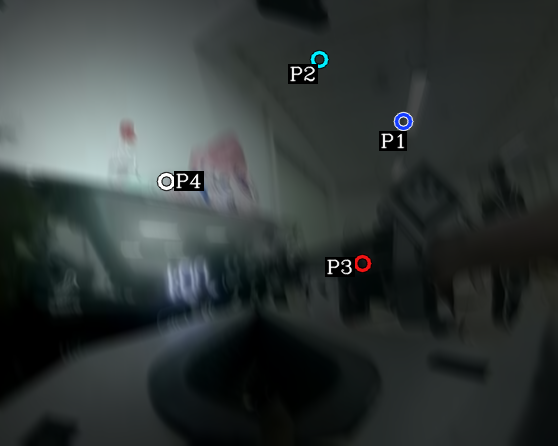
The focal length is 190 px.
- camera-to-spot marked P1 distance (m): 2.88
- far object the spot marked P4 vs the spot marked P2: spot marked P2
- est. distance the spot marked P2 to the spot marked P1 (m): 2.15
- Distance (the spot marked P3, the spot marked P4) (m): 0.27
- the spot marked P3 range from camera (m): 0.19
